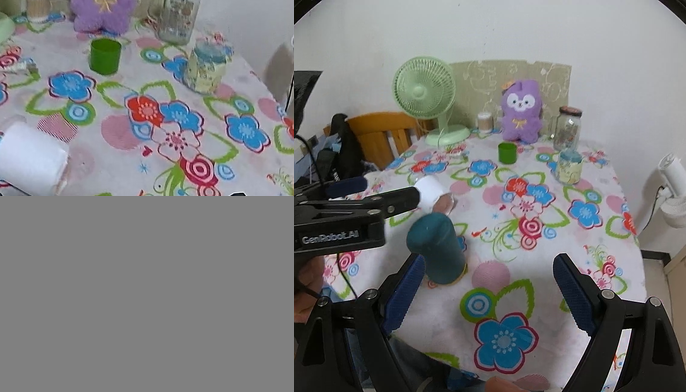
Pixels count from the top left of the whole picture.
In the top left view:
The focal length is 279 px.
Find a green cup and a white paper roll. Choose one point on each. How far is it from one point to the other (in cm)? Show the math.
Green cup: pixel (105, 56), depth ≈ 44.8 cm
White paper roll: pixel (32, 162), depth ≈ 25.6 cm
Offset in the image plane ≈ 15.5 cm
Depth offset = 44.8 - 25.6 = 19.2 cm
Straight-line distance = √(offset in the image plane² + depth offset²) = √(15.5² + 19.2²) = 24.7 cm
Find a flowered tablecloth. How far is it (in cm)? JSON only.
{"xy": [123, 160], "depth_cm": 34.3}
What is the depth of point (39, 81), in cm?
44.1
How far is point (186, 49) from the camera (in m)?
0.580
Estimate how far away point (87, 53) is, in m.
0.519
